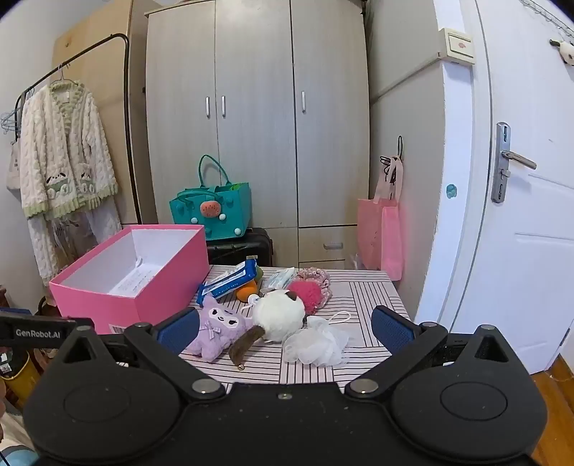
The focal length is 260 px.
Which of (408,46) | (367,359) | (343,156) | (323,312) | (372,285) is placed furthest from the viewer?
(343,156)

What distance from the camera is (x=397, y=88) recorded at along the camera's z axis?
80.4cm

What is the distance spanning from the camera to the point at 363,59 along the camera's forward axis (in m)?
0.983

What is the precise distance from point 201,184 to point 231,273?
0.809 m

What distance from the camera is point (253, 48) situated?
95.2 centimetres

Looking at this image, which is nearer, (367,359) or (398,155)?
(367,359)

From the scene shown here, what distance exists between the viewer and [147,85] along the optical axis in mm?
983

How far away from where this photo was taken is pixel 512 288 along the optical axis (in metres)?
0.644

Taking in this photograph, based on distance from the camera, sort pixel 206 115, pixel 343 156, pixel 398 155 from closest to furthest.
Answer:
pixel 398 155
pixel 206 115
pixel 343 156

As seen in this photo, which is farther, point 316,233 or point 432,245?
point 316,233

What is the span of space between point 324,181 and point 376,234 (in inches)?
16.06

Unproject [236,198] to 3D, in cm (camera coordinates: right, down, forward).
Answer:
(-18.8, -20.6, 103.8)

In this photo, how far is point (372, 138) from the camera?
3.897 feet

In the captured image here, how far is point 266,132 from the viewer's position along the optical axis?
111.9cm

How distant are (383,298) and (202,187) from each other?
36.66 inches

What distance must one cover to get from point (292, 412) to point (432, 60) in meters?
0.793

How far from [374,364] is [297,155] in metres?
1.024

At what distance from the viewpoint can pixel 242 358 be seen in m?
0.343

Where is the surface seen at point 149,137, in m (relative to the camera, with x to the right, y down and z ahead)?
(-0.647, -0.540, 1.090)

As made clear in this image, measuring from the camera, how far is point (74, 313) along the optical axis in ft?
1.082

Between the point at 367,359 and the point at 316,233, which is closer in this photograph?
the point at 367,359

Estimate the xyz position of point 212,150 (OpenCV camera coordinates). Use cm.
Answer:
(-32.9, -45.7, 113.9)

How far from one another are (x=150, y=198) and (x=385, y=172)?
4.028 feet
